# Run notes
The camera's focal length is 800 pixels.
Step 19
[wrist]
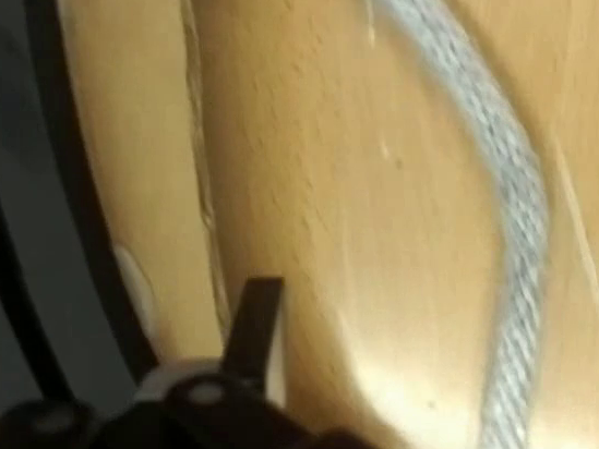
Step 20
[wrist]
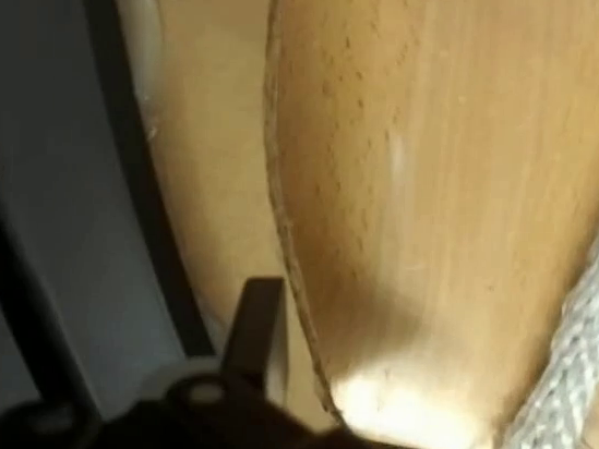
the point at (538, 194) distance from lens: 24.3 cm
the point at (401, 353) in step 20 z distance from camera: 26.8 cm
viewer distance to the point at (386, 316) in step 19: 33.9 cm
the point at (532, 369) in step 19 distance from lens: 32.3 cm
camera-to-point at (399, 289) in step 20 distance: 26.0 cm
